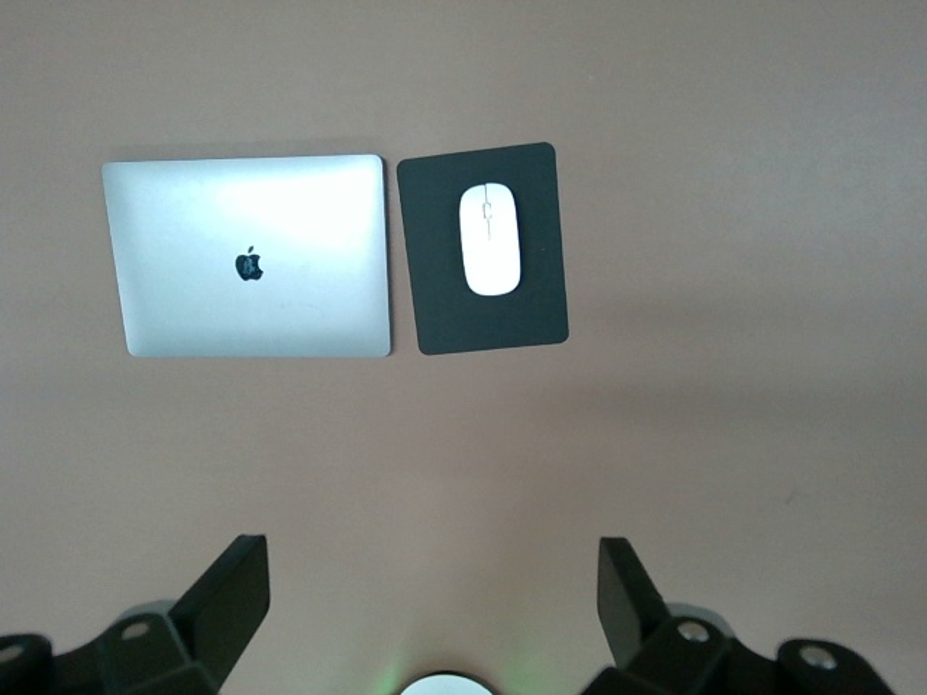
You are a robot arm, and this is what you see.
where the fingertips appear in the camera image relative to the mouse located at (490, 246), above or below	below
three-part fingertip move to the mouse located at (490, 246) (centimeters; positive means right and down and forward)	+3, -14, +43
